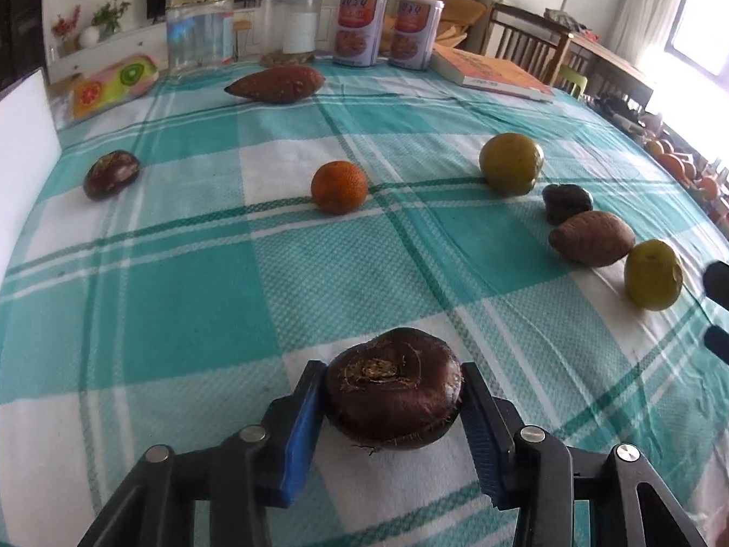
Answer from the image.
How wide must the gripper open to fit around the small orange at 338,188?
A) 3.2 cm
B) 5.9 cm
A) 3.2 cm
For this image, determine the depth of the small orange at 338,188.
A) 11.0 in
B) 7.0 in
B) 7.0 in
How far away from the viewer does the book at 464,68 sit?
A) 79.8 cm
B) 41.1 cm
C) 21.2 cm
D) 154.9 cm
B) 41.1 cm
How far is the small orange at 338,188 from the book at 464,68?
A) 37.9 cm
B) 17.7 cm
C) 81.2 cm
A) 37.9 cm
